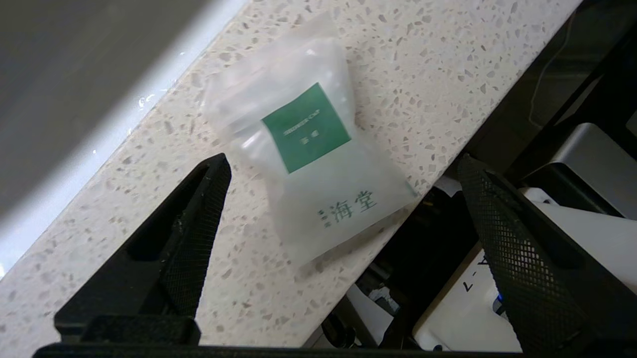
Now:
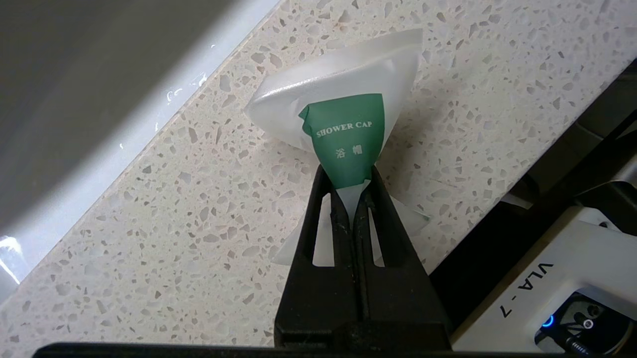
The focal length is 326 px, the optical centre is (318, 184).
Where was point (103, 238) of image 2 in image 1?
[87, 227]
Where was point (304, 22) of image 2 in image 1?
[264, 25]
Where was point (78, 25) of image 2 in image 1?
[46, 37]
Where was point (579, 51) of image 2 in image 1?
[497, 45]
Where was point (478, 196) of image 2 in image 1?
[424, 170]
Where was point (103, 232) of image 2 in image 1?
[86, 221]
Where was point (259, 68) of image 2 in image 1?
[226, 66]
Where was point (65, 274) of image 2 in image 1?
[50, 262]
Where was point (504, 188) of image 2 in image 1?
[445, 162]
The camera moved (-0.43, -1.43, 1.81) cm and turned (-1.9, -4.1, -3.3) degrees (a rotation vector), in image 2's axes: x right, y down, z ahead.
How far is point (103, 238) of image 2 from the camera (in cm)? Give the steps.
In image 1: (87, 227)
Lens distortion: small
With the camera's turn undone = (87, 227) rotated by (1.9, 4.1, 3.3) degrees = (119, 202)
Shift in y = 202 - 238 = -36 px
Pixels from centre = 202 - 184 = 18 px
Depth = (focal length × move down - pixels from centre × move ahead) / shift = (326 × (-1.43) - 18 × 1.81) / (-36) = (-466.18 - 32.58) / (-36) = -498.76 / (-36) = 13.9 cm
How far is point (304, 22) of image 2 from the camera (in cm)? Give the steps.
In image 1: (264, 25)
Lens distortion: small
With the camera's turn undone = (264, 25) rotated by (1.9, 4.1, 3.3) degrees = (297, 11)
Shift in y = 11 - 22 = -11 px
Pixels from centre = 11 - 184 = -173 px
Depth = (focal length × move down - pixels from centre × move ahead) / shift = (326 × (-1.43) - (-173) × 1.81) / (-11) = (-466.18 - (-313.13)) / (-11) = -153.05 / (-11) = 13.9 cm
